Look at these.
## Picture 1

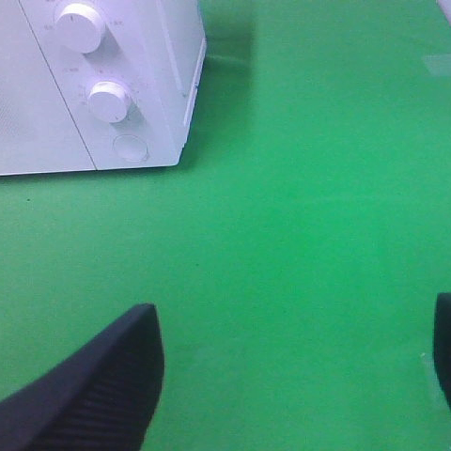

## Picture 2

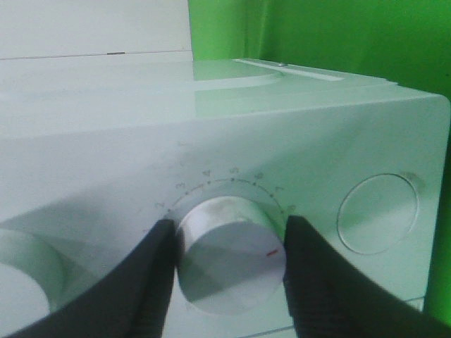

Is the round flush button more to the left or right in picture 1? left
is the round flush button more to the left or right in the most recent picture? right
